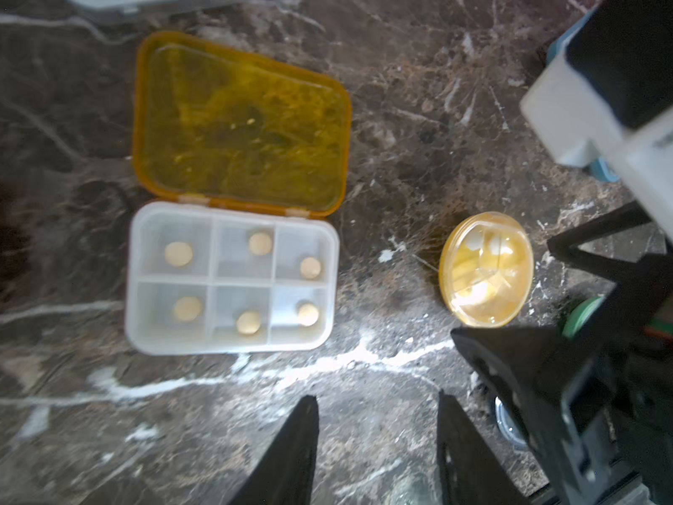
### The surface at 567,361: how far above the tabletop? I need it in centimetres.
Measured up from the tabletop, the surface at 567,361 is at 11.3 centimetres.

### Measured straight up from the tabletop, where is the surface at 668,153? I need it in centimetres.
Measured up from the tabletop, the surface at 668,153 is at 12.5 centimetres.

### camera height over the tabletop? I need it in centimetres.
The camera is 17.0 centimetres above the tabletop.

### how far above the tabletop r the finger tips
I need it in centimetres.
To bring its tips level with the tabletop, the hand must descend 8.4 centimetres.

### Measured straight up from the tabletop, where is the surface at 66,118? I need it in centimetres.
Measured up from the tabletop, the surface at 66,118 is at 0.0 centimetres.

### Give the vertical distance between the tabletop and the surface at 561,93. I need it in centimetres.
Relative to the tabletop, the height of the surface at 561,93 is 10.7 centimetres.

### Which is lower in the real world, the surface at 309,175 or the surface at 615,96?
Of the surface at 309,175 and the surface at 615,96, the surface at 309,175 is lower.

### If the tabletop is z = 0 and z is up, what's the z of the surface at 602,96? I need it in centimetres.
Measured up from the tabletop, the surface at 602,96 is at 11.6 centimetres.

